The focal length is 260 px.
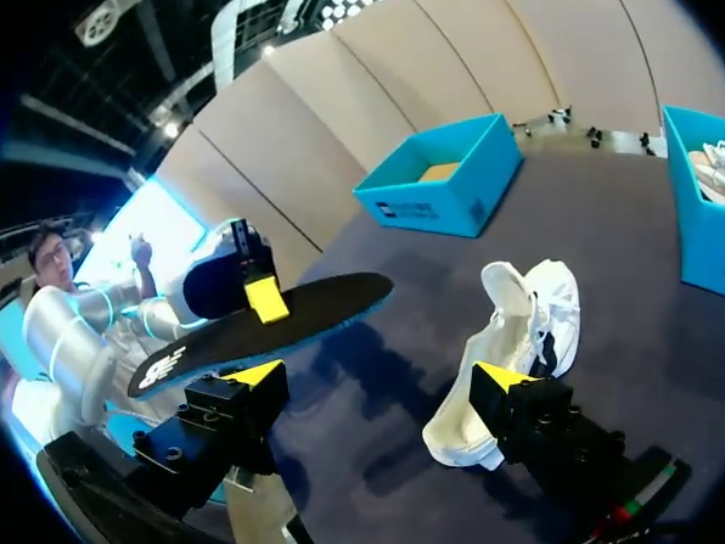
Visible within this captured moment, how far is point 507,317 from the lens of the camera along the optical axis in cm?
23.8

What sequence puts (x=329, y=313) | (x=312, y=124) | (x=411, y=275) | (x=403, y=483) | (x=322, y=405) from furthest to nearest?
(x=312, y=124), (x=411, y=275), (x=322, y=405), (x=403, y=483), (x=329, y=313)

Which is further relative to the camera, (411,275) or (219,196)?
(219,196)

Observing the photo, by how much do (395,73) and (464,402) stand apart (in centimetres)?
243.4

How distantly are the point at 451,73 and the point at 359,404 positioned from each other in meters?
2.552

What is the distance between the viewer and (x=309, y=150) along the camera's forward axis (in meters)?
1.666

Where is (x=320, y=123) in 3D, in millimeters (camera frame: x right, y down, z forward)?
(-314, -1057, 1598)

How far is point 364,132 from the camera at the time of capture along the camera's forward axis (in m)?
1.784

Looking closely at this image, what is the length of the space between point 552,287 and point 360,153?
1807 mm

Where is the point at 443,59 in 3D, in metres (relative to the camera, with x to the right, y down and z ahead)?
(0.684, -1.920, 1.624)

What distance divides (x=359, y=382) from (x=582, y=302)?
1.297 feet

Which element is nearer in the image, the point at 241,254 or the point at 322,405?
the point at 241,254

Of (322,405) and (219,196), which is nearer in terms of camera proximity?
(322,405)

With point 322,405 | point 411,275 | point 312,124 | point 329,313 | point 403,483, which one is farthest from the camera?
point 312,124

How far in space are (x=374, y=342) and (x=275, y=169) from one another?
159.9 cm

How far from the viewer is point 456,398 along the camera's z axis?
0.756 feet

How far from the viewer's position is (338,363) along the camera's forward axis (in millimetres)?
514

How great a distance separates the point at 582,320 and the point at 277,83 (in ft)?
6.603

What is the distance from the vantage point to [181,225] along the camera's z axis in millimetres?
1455

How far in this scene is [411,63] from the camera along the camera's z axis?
168.0 centimetres

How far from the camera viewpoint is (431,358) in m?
0.379

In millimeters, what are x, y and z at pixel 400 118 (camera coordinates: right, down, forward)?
(328, -1396, 2017)

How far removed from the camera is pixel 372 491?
0.277 meters
